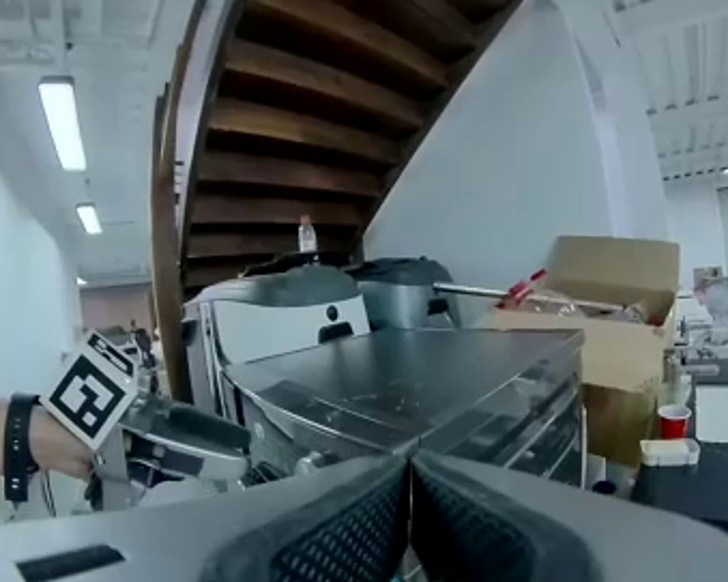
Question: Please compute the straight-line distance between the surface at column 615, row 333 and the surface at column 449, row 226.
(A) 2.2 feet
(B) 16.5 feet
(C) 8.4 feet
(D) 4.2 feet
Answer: D

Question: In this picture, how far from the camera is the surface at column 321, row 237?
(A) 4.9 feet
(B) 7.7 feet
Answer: B

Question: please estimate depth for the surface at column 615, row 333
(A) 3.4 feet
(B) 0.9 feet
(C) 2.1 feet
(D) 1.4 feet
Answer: C

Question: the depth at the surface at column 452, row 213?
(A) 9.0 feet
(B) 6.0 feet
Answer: B

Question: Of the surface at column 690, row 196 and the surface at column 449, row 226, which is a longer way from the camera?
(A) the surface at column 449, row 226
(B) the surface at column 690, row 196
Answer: B

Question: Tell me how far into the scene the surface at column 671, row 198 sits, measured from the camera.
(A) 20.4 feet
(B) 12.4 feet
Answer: B

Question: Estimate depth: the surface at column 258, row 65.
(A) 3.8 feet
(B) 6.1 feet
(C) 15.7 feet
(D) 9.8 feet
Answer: A

